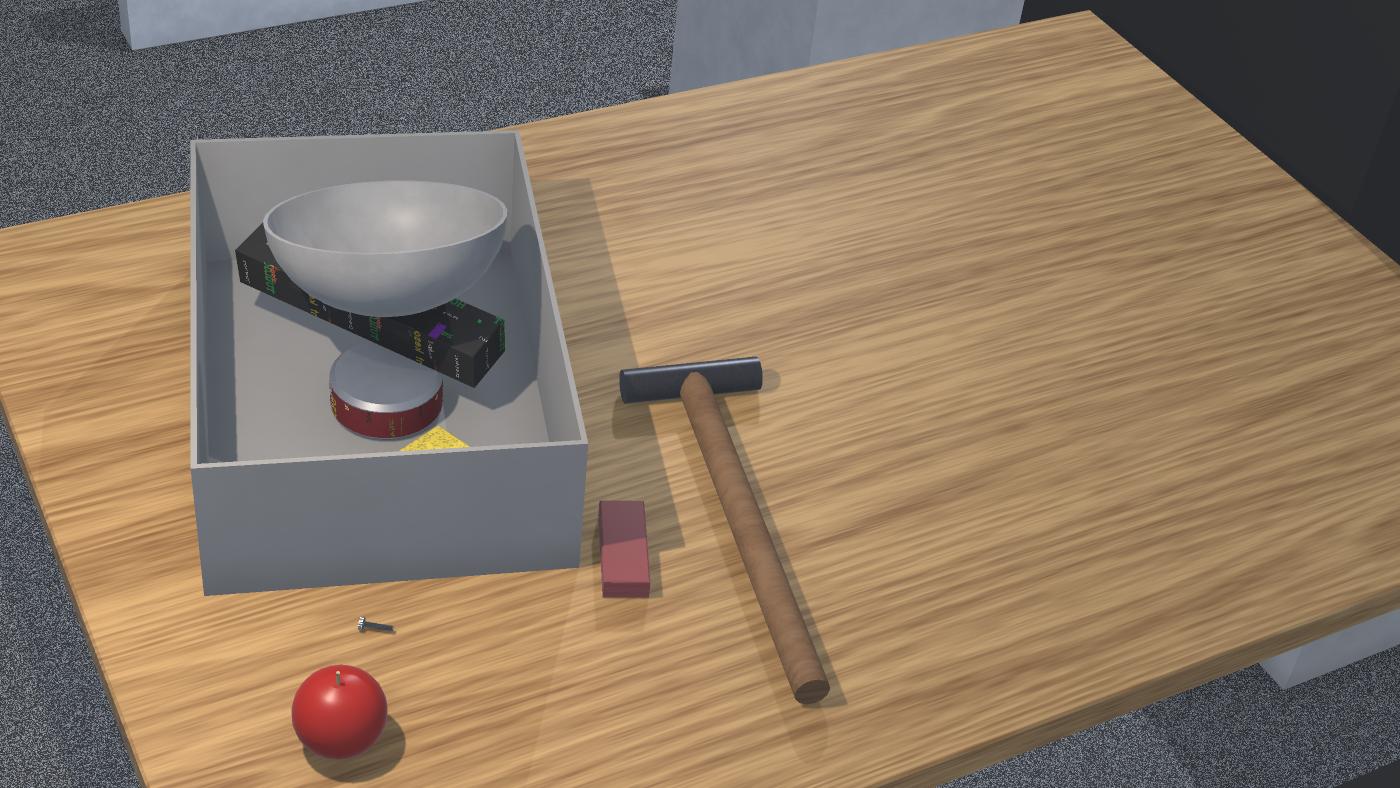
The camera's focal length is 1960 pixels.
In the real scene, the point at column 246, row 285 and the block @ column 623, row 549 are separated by 0.43 m, point to point.
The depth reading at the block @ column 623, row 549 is 1.39 m.
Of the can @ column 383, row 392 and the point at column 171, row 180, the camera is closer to the can @ column 383, row 392.
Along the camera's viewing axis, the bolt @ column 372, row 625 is 1.33 m out.
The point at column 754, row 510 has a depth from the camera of 1.42 m.
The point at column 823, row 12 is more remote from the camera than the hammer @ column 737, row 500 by 1.27 m.
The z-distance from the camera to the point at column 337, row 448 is 1.46 m.
